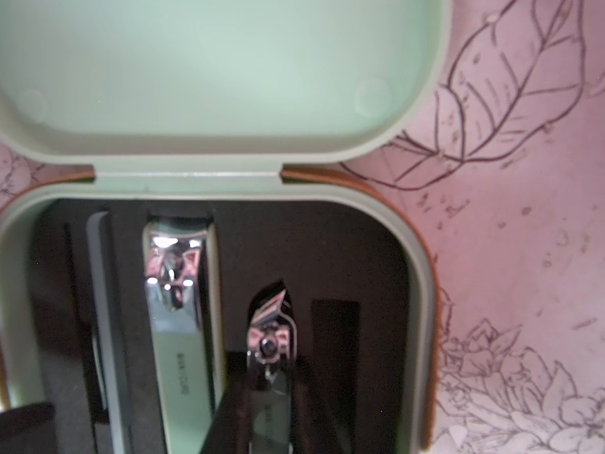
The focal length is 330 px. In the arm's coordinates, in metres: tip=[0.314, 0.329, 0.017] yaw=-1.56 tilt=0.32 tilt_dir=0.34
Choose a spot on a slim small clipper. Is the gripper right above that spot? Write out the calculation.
Slim small clipper: pixel (269, 346)
Spot straight below the gripper: (273, 384)
Error right in the image ≈ -0.001 m
Error up in the image ≈ 0.017 m
Image right, in the arm's axes = (cos(yaw), sin(yaw)) = (cos(-1.56), sin(-1.56)) = (0.011, -1.000)
Image up, in the arm's axes = (-sin(yaw), cos(yaw)) = (1.000, 0.011)
Move = error right * image right + error up * image up = -0.001 * (0.011, -1.000) + 0.017 * (1.000, 0.011) = (0.017, 0.001) m
Target = tip + move = (0.314, 0.329) + (0.017, 0.001) = (0.331, 0.330) m
Distance to move = sqrt(0.017^2 + 0.001^2) = 0.017 m
Lined up (within 0.02 m)? 0.017 < 0.02, so yes
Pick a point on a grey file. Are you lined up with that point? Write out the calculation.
Grey file: pixel (103, 314)
Spot straight below the gripper: (273, 384)
Error right in the image ≈ -0.043 m
Error up in the image ≈ 0.023 m
Image right, in the arm's axes = (cos(yaw), sin(yaw)) = (cos(-1.56), sin(-1.56)) = (0.011, -1.000)
Image up, in the arm's axes = (-sin(yaw), cos(yaw)) = (1.000, 0.011)
Move = error right * image right + error up * image up = -0.043 * (0.011, -1.000) + 0.023 * (1.000, 0.011) = (0.023, 0.043) m
Target = tip + move = (0.314, 0.329) + (0.023, 0.043) = (0.337, 0.372) m
Distance to move = sqrt(0.023^2 + 0.043^2) = 0.049 m
Lined up (within 0.02 m)? 0.049 >= 0.02, so no
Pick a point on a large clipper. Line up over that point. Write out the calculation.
Large clipper: pixel (179, 341)
Spot straight below the gripper: (273, 384)
Error right in the image ≈ -0.023 m
Error up in the image ≈ 0.018 m
Image right, in the arm's axes = (cos(yaw), sin(yaw)) = (cos(-1.56), sin(-1.56)) = (0.011, -1.000)
Image up, in the arm's axes = (-sin(yaw), cos(yaw)) = (1.000, 0.011)
Move = error right * image right + error up * image up = -0.023 * (0.011, -1.000) + 0.018 * (1.000, 0.011) = (0.018, 0.023) m
Target = tip + move = (0.314, 0.329) + (0.018, 0.023) = (0.332, 0.352) m
Distance to move = sqrt(0.018^2 + 0.023^2) = 0.029 m
Already lined up (within 0.02 m)? 0.029 >= 0.02, so no
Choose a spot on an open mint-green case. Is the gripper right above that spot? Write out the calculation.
Open mint-green case: pixel (420, 316)
Spot straight below the gripper: (273, 384)
Error right in the image ≈ 0.035 m
Error up in the image ≈ 0.028 m
Image right, in the arm's axes = (cos(yaw), sin(yaw)) = (cos(-1.56), sin(-1.56)) = (0.011, -1.000)
Image up, in the arm's axes = (-sin(yaw), cos(yaw)) = (1.000, 0.011)
Move = error right * image right + error up * image up = 0.035 * (0.011, -1.000) + 0.028 * (1.000, 0.011) = (0.028, -0.035) m
Target = tip + move = (0.314, 0.329) + (0.028, -0.035) = (0.342, 0.294) m
Distance to move = sqrt(0.028^2 + (-0.035)^2) = 0.045 m
Lined up (within 0.02 m)? 0.045 >= 0.02, so no
